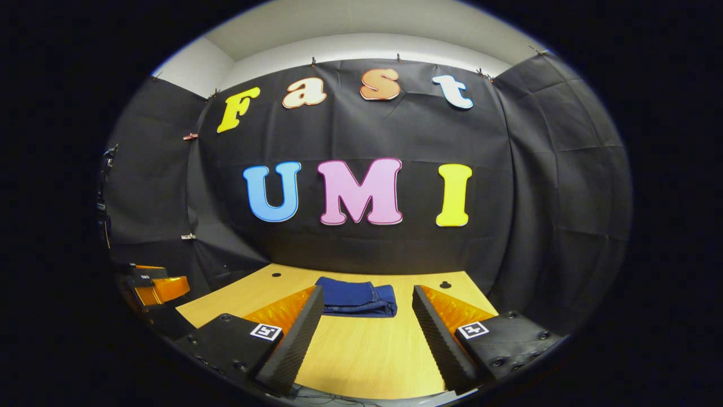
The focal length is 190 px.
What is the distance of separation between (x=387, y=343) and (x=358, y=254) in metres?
0.496

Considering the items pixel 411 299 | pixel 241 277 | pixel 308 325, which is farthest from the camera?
pixel 241 277

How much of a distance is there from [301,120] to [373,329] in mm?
1050

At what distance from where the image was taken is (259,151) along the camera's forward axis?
782mm

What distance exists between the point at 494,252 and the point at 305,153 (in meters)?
1.120

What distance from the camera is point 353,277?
0.836 meters

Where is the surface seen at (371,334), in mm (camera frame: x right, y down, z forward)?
(28, 438, 426)

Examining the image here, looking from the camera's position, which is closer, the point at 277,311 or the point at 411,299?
the point at 277,311

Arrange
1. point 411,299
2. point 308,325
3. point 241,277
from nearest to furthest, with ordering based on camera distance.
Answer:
point 308,325, point 411,299, point 241,277

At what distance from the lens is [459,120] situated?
2.423 ft

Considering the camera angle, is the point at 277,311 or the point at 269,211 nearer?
the point at 277,311

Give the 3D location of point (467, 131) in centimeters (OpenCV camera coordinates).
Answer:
(53.6, -44.5, 73.8)

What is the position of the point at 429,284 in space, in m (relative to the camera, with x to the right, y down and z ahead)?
(0.305, 0.397, 0.720)

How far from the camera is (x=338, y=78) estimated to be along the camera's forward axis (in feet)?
2.485

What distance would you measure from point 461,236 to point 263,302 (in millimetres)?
932

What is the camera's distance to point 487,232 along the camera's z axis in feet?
2.446

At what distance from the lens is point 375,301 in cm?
56.7

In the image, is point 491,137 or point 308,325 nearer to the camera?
point 308,325

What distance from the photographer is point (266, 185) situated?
2.617 feet

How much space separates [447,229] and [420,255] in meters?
0.188

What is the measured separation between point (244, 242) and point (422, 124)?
1215 millimetres

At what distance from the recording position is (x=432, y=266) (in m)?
0.806

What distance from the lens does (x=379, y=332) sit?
0.434m
